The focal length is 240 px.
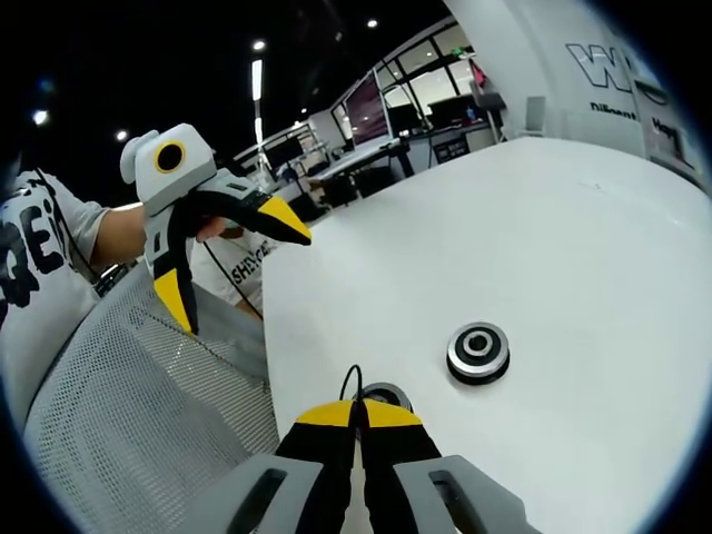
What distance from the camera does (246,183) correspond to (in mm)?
177

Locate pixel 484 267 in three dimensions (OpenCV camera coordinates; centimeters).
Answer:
(12.9, -1.8, 21.7)

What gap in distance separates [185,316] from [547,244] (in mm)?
338

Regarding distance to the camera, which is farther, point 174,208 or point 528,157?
point 528,157

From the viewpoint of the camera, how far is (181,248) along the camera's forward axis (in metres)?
0.159

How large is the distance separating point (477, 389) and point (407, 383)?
51 millimetres

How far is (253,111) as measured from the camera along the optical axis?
10.224 feet

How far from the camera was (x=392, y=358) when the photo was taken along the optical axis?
0.589ft

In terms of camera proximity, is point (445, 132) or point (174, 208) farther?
point (445, 132)

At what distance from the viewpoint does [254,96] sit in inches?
92.59

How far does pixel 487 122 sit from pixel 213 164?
2.611 metres

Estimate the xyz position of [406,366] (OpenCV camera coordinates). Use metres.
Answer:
(0.037, 0.062, 0.168)

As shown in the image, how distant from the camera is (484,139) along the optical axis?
1.762 m

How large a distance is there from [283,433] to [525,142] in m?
1.079

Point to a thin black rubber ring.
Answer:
[353, 378]

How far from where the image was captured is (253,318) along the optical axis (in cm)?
31.8

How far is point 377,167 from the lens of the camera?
213.9 centimetres

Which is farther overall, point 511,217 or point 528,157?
point 528,157
